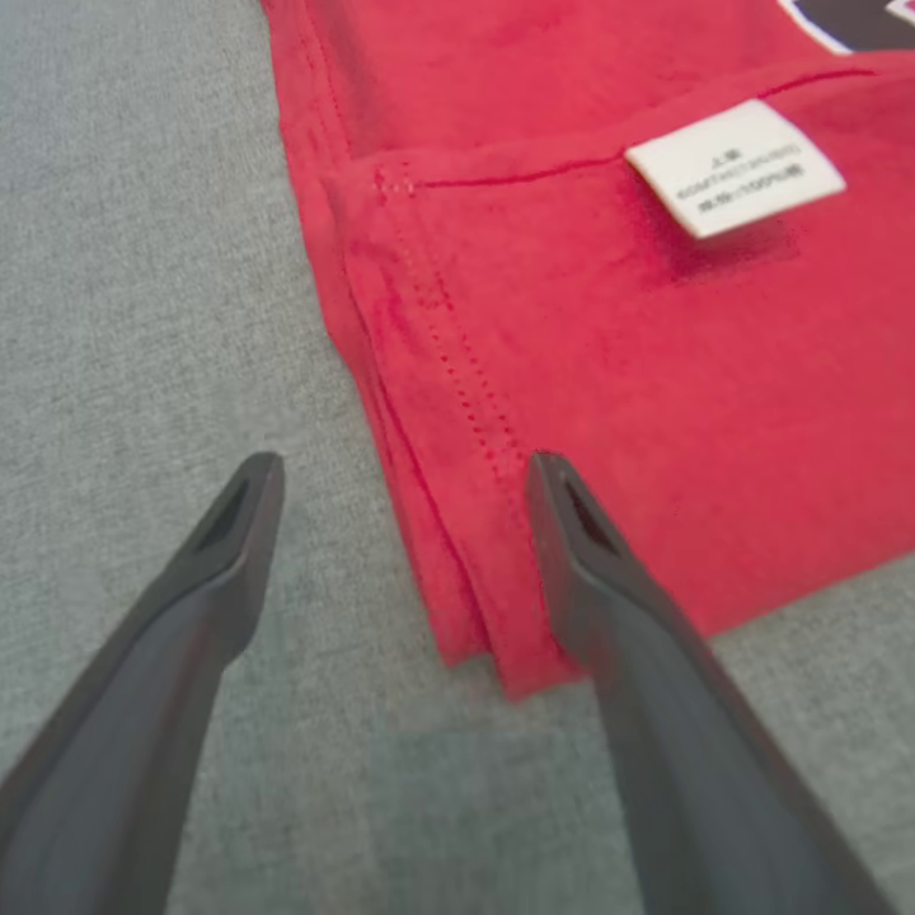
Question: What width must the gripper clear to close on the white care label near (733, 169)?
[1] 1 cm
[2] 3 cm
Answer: 2

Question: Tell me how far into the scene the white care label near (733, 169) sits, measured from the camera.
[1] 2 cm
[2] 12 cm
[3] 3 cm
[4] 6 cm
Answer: 2

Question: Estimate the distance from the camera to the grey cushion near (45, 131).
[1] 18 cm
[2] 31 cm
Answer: 1

